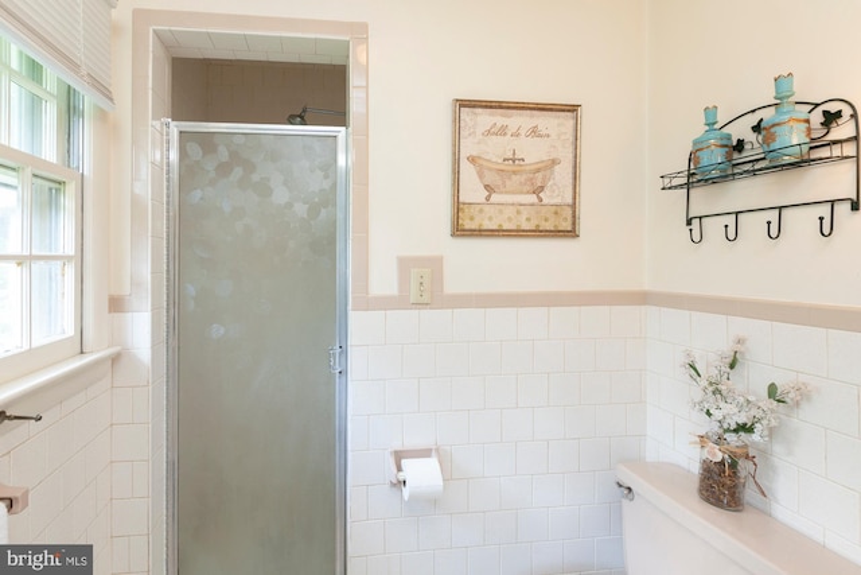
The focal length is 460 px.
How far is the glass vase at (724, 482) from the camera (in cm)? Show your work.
Endpoints: (718, 445), (718, 508)
True span ≈ 16.9 cm
Span in pixels = 508 − 445 = 63 px
Depth = focal length × true span / span in pixels = 460 × 16.9 / 63 = 123.4 cm
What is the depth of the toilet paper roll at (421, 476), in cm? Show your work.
Endpoints: (399, 475), (442, 475)
True span ≈ 13.8 cm
Span in pixels = 442 − 399 = 43 px
Depth = focal length × true span / span in pixels = 460 × 13.8 / 43 = 147.6 cm
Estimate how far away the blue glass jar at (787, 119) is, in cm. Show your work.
Endpoints: (786, 74), (786, 162)
True span ≈ 20.8 cm
Span in pixels = 162 − 74 = 88 px
Depth = focal length × true span / span in pixels = 460 × 20.8 / 88 = 108.7 cm
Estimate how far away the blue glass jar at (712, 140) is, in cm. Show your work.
Endpoints: (712, 106), (712, 177)
True span ≈ 20.1 cm
Span in pixels = 177 − 106 = 71 px
Depth = focal length × true span / span in pixels = 460 × 20.1 / 71 = 130.2 cm
